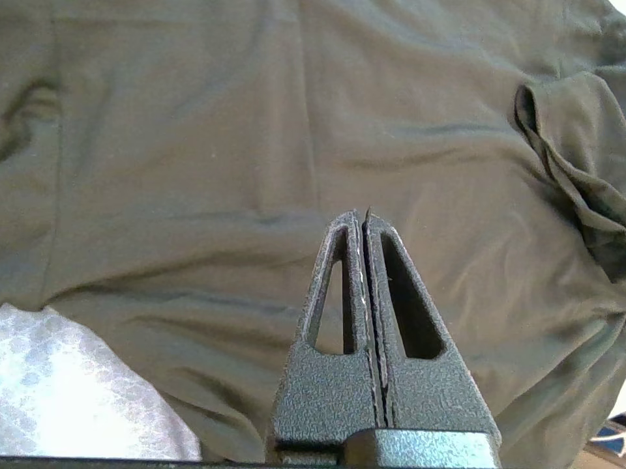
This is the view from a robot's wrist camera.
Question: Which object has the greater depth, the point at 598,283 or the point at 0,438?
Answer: The point at 598,283 is the more distant one.

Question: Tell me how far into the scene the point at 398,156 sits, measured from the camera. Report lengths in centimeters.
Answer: It's 24.1 cm away.

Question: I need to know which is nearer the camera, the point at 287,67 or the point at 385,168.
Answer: The point at 287,67, I think.

